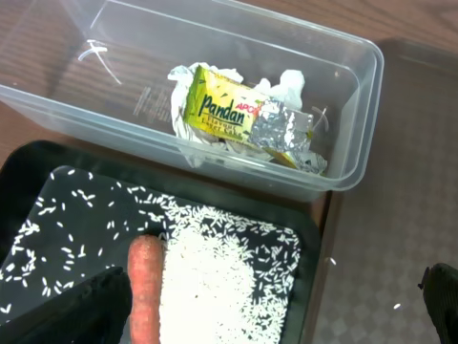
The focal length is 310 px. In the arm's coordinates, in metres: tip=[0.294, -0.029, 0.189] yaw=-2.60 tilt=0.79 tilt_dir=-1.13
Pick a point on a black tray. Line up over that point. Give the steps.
Black tray: at (24, 191)
Going straight down, the gripper lands at: (249, 279)
Gap right in the image ≈ -0.203 m
Gap up in the image ≈ 0.071 m
Image right, in the arm's axes = (cos(yaw), sin(yaw)) = (cos(-2.60), sin(-2.60)) = (-0.857, -0.516)
Image up, in the arm's axes = (-sin(yaw), cos(yaw)) = (0.516, -0.857)
Move = gap right × image right + gap up × image up = -0.203 × (-0.857, -0.516) + 0.071 × (0.516, -0.857) = (0.211, 0.044) m
Target = tip + move = (0.294, -0.029) + (0.211, 0.044) = (0.505, 0.015) m
Distance to move = √(0.211² + 0.044²) = 0.216 m
Already lined up (within 0.02 m)? 0.216 ≥ 0.02, so no
